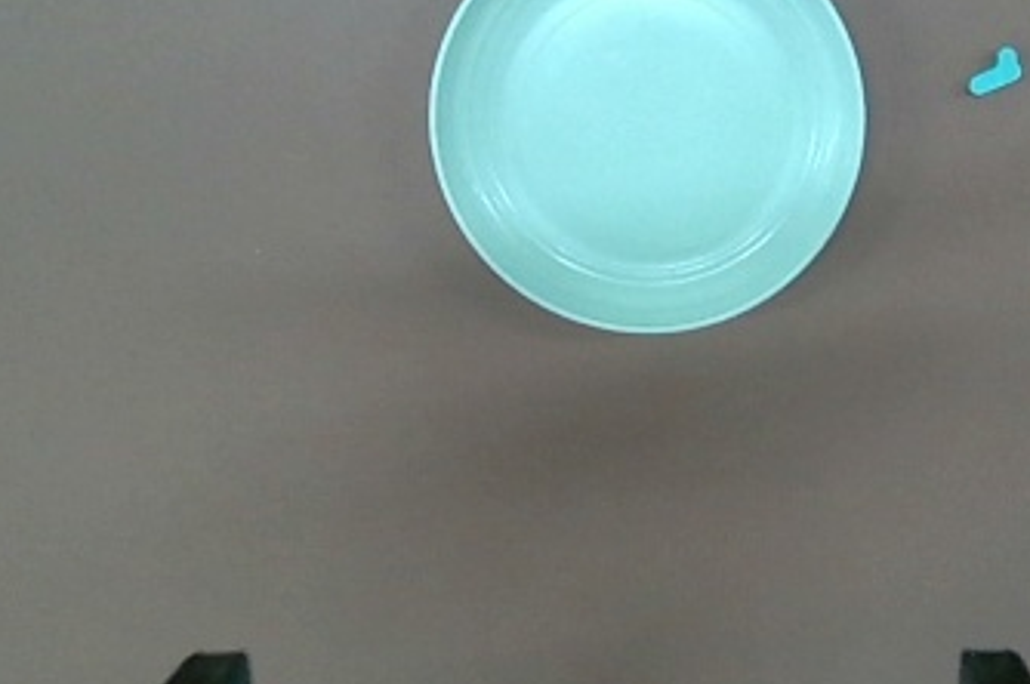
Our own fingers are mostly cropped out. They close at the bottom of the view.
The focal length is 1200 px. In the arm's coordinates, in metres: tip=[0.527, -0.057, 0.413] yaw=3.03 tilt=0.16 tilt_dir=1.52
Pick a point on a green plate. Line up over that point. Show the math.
Green plate: pixel (646, 97)
Spot straight below the gripper: (654, 146)
Gap right in the picture ~ -0.004 m
Gap up in the picture ~ 0.024 m
Picture right, in the arm's axes = (cos(yaw), sin(yaw)) = (cos(3.03), sin(3.03)) = (-0.994, 0.111)
Picture up, in the arm's axes = (-sin(yaw), cos(yaw)) = (-0.111, -0.994)
Move = gap right * picture right + gap up * picture up = -0.004 * (-0.994, 0.111) + 0.024 * (-0.111, -0.994) = (0.001, -0.024) m
New position = tip + move = (0.527, -0.057) + (0.001, -0.024) = (0.528, -0.081) m
Length of the move = sqrt(0.001**2 + (-0.024)**2) = 0.024 m
Lined up already (within 0.02 m)? 0.024 >= 0.02, so no
